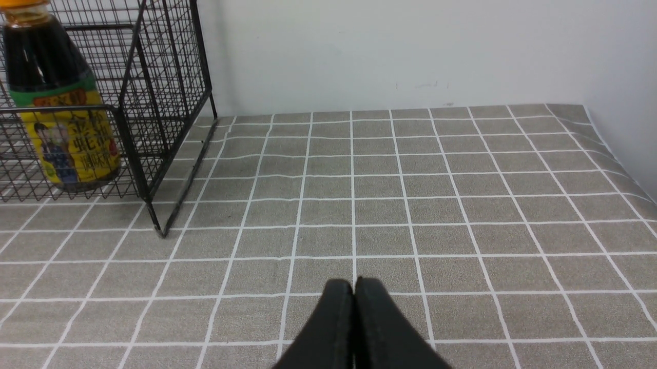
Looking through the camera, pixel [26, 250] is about 38.7 centimeters away.
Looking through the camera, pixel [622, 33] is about 53.0 centimeters away.
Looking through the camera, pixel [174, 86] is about 49.3 centimeters away.
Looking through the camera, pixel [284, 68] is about 55.8 centimeters away.
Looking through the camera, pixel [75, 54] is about 34.4 centimeters away.
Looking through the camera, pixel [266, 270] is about 35.8 centimeters away.
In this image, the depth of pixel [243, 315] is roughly 32.2 centimeters.
